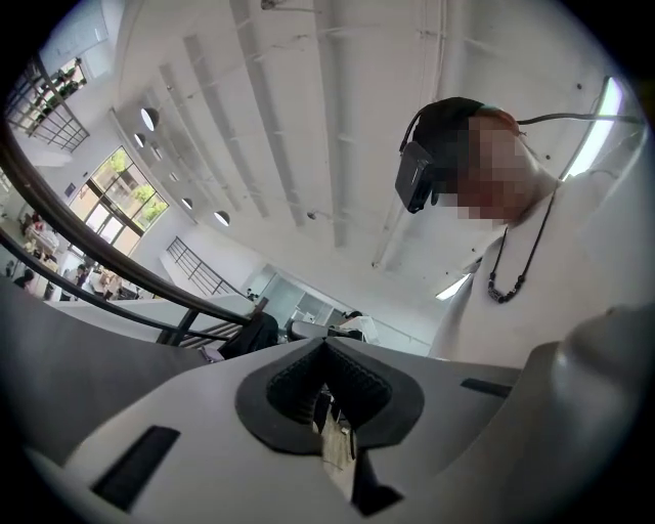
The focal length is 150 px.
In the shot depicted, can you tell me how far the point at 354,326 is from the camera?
27.3 cm
